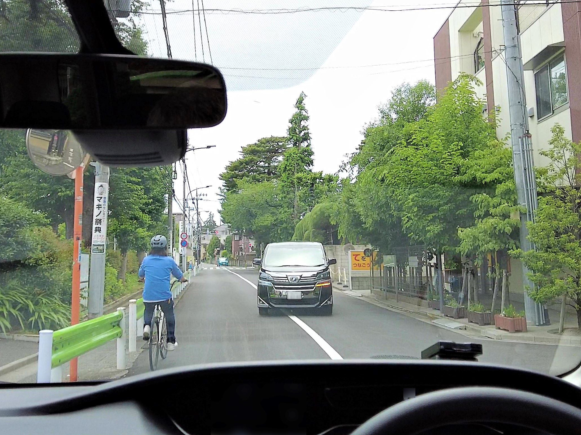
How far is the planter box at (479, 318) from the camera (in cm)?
420.3
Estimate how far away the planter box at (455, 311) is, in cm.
451.2
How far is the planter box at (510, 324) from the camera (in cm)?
388.1
